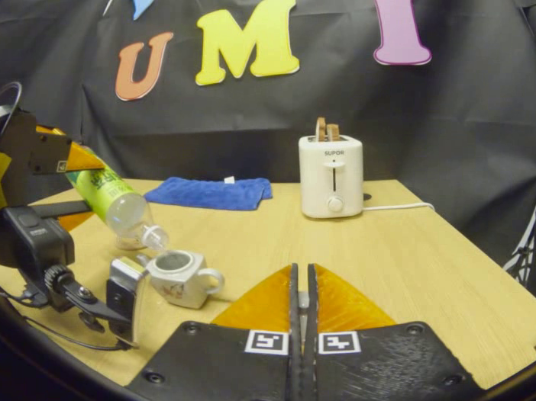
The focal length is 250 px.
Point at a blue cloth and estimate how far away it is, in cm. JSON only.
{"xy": [217, 195], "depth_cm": 62.9}
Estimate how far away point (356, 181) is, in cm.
48.1
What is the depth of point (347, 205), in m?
0.486
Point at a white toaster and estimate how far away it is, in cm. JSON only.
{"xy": [330, 158], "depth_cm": 46.5}
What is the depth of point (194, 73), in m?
0.747
